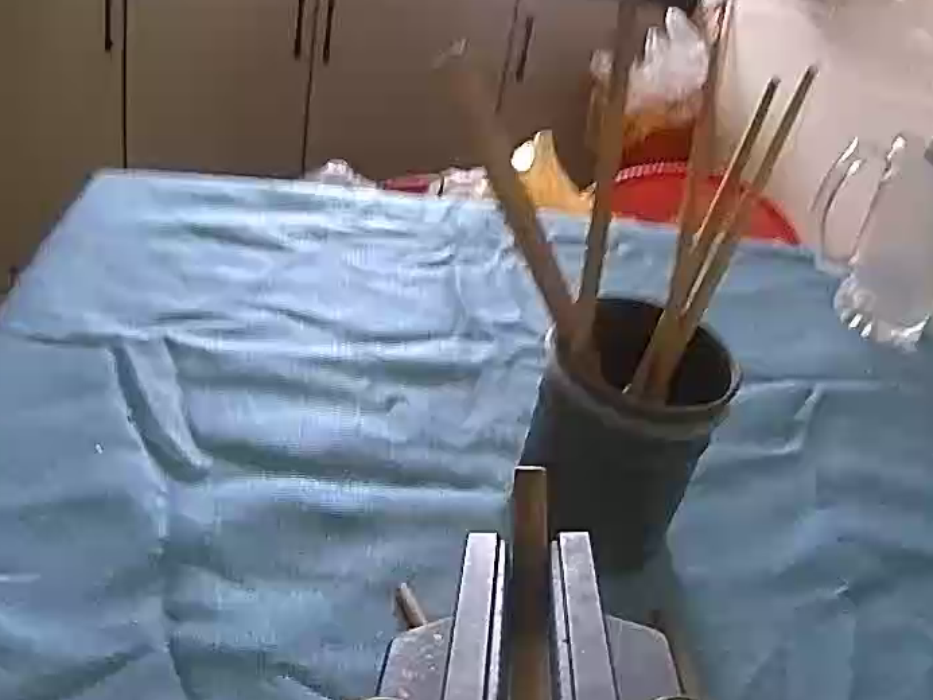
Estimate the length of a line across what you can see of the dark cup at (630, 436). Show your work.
True size ≈ 7.1 cm
Edges: (539, 391), (693, 468)
Apparent size = √((693 − 539)² + (468 − 391)²) = 172 px
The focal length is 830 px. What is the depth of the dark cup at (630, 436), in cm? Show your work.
Depth = focal length × true size ÷ apparent size = 830 × 7.1 ÷ 172 = 34.3 cm
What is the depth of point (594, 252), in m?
0.315
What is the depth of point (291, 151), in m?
1.542
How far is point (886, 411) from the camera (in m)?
0.527
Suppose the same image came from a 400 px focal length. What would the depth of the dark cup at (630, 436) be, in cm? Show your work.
Depth = focal length × true size ÷ apparent size = 400 × 7.1 ÷ 172 = 16.5 cm
